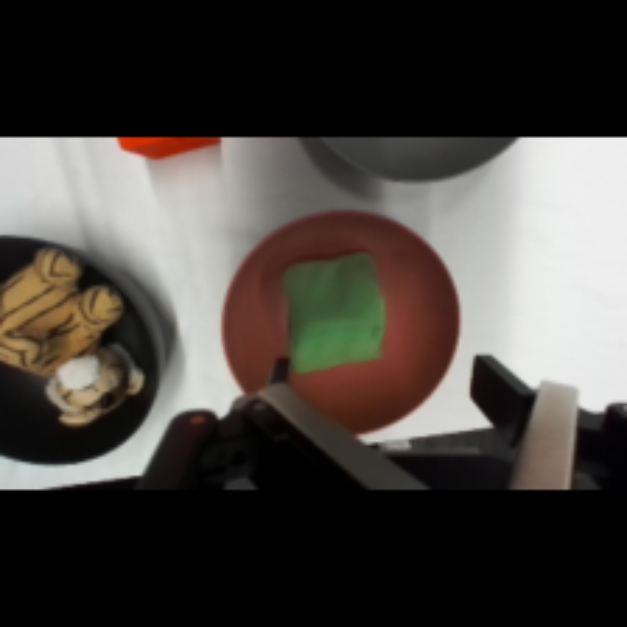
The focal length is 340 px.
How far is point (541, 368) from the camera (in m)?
0.332
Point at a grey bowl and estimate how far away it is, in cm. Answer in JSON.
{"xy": [407, 155], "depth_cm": 25.4}
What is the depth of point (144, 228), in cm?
28.0
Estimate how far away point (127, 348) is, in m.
0.302
